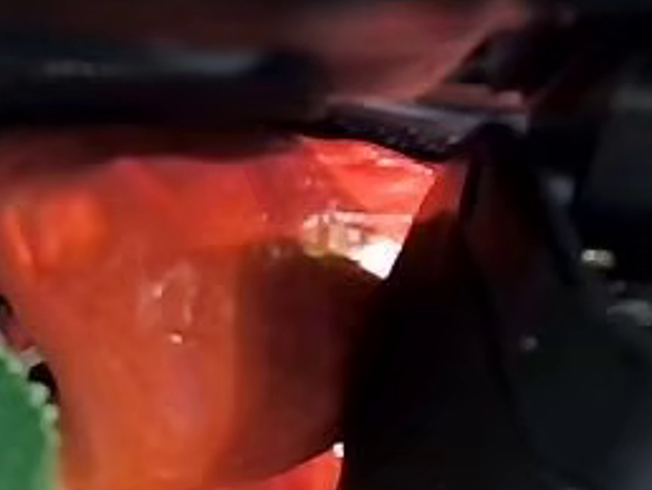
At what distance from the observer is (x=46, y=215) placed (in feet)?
0.213

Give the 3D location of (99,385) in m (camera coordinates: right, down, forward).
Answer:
(-0.019, 0.012, 0.061)

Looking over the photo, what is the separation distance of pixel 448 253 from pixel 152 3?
0.029 m

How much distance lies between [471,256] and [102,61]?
3.2 cm

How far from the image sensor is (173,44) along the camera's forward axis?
5.9 centimetres

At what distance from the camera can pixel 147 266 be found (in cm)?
6.4

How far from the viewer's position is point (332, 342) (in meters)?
0.070

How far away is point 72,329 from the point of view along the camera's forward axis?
63 millimetres

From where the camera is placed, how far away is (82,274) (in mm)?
64

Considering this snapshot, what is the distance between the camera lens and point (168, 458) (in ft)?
0.204

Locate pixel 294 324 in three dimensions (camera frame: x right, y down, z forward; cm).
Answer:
(-0.3, 0.7, 6.8)

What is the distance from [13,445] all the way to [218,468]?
0.018 meters

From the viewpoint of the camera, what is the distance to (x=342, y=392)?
0.228 ft

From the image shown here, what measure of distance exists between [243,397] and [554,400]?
2.5 cm

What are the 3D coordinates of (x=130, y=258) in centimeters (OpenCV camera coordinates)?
(-1.6, 0.1, 6.4)

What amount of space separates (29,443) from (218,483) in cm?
1.8

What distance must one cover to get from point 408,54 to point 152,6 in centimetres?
1.9

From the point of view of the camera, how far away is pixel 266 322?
66 mm
